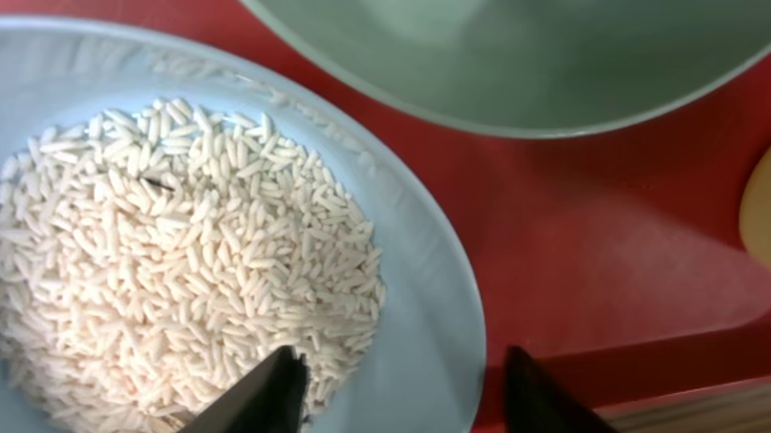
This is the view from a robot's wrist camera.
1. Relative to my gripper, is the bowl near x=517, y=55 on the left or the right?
right
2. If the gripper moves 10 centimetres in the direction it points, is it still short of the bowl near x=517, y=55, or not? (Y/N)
N
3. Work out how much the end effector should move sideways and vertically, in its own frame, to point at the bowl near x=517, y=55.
right: 2.9 centimetres and up: 6.1 centimetres
